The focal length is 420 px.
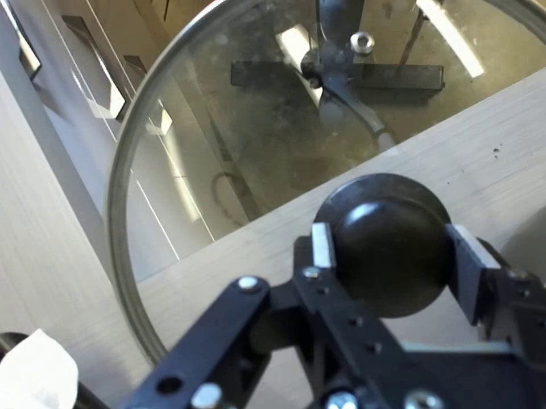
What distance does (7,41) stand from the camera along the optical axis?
45.0 centimetres

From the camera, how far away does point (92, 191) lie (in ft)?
1.526

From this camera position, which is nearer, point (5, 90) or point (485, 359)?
point (485, 359)

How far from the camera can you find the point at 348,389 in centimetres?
8.4

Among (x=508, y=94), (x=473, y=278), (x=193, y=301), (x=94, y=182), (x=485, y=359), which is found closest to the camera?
(x=485, y=359)

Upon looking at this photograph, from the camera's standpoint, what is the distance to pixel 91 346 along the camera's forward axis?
0.397 meters

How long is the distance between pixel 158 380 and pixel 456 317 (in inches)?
12.48

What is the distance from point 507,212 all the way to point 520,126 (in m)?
0.071

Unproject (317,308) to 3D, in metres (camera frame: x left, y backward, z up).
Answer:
(-0.011, -0.105, -0.026)

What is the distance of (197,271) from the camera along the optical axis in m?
0.378

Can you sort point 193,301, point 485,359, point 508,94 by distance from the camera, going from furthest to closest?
point 193,301, point 508,94, point 485,359

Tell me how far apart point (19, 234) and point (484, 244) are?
39.9 centimetres

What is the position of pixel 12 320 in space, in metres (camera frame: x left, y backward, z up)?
(0.238, -0.408, -0.107)

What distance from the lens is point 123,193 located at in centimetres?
21.4

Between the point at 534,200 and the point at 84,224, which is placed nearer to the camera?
the point at 534,200

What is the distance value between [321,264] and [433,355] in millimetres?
48

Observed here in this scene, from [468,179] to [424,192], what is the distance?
20.6 cm

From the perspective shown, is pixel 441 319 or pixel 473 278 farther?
pixel 441 319

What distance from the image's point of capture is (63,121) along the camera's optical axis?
0.518 metres

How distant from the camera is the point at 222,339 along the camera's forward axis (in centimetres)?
9.7

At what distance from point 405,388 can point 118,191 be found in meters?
0.175

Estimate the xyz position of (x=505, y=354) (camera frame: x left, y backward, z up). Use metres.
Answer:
(-0.054, -0.092, -0.035)

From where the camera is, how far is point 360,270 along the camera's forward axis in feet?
0.482
